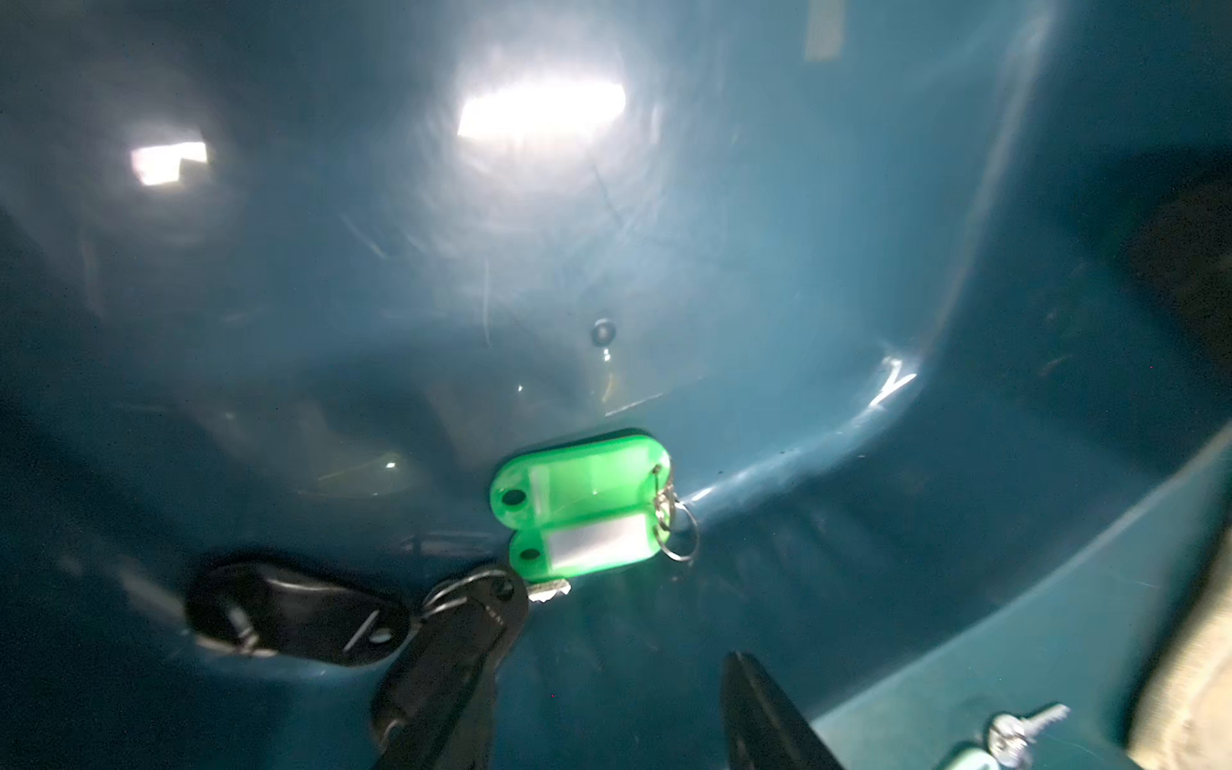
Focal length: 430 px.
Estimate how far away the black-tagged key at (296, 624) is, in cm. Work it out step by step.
Real span ≈ 2.1 cm
Edges: (293, 657), (303, 571)
Apparent span = √((303 − 293)² + (657 − 571)²) = 87 px
Depth = focal length × real span / apparent span = 430 × 2.1 / 87 = 10.4 cm
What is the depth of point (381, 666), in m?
0.114
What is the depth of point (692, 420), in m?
0.128
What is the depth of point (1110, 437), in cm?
10.8
